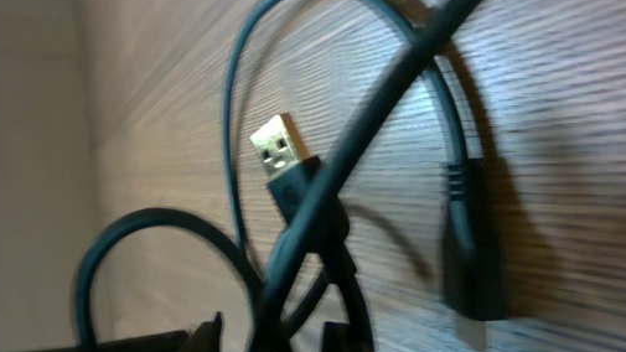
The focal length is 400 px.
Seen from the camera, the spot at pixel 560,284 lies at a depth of 10.5 cm.
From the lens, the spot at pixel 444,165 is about 12.9 cm away.
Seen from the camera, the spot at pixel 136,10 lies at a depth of 38.0 cm.
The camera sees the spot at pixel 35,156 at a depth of 62.2 cm.
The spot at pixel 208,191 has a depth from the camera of 27.6 cm.
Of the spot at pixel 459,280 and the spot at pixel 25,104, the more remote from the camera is the spot at pixel 25,104.
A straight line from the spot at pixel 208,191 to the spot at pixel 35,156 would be 51.9 cm long.
